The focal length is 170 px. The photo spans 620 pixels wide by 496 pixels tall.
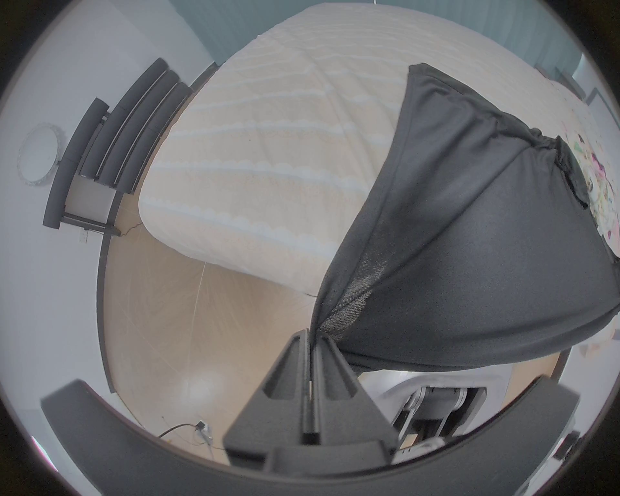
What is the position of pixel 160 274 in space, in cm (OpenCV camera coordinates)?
(-86.4, 15.6, 77.0)

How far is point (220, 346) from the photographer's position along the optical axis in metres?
0.642

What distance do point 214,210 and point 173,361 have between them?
1.084 meters

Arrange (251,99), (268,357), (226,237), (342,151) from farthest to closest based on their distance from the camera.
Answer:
(268,357)
(251,99)
(226,237)
(342,151)

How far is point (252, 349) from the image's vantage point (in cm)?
61.4

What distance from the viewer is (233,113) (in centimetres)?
23.2

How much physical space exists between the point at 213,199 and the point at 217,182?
2.7cm

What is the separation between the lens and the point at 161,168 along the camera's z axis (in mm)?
248

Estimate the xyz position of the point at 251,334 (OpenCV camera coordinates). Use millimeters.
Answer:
(-235, 356, 623)

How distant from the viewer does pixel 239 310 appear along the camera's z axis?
25.41 inches

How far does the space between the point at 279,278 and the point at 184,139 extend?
334 millimetres

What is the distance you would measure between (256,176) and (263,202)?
1.57 inches

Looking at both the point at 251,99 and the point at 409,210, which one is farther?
the point at 251,99

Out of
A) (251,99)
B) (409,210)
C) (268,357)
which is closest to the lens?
(409,210)

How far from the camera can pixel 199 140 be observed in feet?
0.780

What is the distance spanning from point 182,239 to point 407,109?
0.374 meters

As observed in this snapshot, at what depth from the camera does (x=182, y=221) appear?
22.0 centimetres

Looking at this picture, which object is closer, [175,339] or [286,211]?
[286,211]

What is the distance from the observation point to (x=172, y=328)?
27.90 inches

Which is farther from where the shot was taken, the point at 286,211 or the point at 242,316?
the point at 242,316

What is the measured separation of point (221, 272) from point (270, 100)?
66.7 centimetres

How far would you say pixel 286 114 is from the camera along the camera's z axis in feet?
0.669

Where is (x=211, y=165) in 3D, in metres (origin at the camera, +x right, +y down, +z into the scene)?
(-0.148, -0.125, 0.218)
